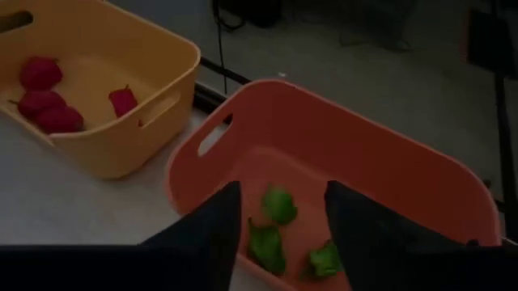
[request] How much more must the gripper move forward for its fingers to be level with the orange basket at (299, 145)?
[reply] 13.5 cm
[request] Sideways adjustment for the orange basket at (299, 145)?
[reply] 2.5 cm to the right
